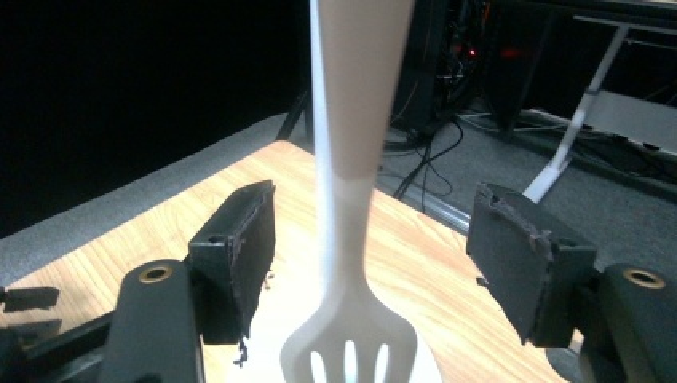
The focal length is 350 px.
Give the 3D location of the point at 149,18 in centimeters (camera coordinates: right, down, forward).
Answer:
(-62.0, -56.8, 113.2)

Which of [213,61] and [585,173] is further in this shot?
[585,173]

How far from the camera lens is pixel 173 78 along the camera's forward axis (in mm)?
1280

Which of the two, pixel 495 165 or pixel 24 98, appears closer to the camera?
pixel 24 98

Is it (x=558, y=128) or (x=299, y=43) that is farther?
(x=558, y=128)

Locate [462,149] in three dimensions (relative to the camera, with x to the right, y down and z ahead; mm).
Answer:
(616, -208, 1718)

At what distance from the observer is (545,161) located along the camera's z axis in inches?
63.95

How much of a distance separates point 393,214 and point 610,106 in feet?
4.232

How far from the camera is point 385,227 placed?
50.4cm

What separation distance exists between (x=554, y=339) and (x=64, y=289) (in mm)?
534

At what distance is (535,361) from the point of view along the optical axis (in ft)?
1.164

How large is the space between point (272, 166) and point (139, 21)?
88.5 cm

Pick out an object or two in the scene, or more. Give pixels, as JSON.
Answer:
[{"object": "spatula", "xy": [352, 160]}]

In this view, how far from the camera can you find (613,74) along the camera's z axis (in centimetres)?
132.0

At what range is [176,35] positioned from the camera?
47.92 inches

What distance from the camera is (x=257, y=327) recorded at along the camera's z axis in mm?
389

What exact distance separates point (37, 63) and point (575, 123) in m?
1.864

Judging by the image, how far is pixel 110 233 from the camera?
1.637 ft
